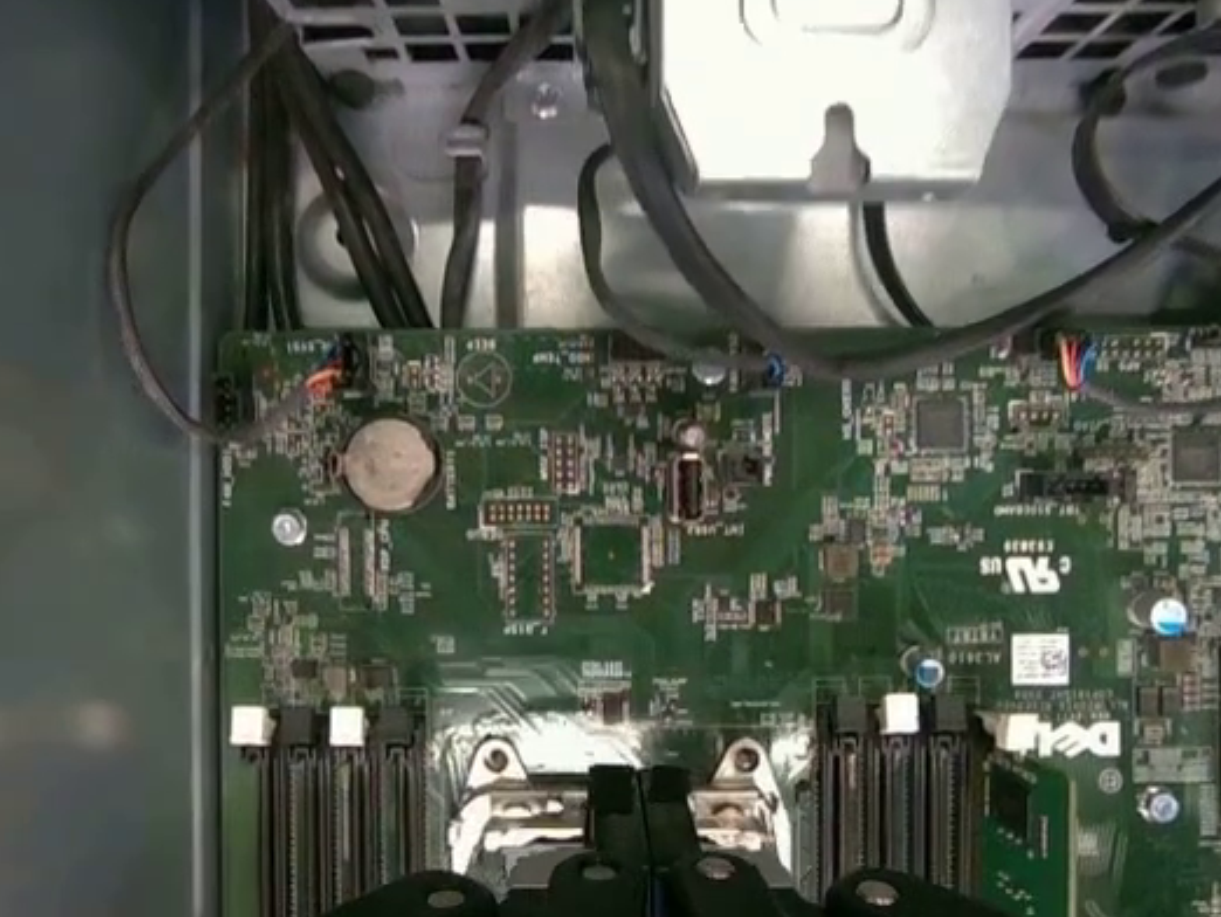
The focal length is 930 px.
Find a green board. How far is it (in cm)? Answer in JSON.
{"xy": [632, 557], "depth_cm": 20.8}
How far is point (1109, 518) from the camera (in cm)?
20.7
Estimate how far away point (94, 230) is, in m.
0.16
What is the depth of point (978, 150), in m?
0.13
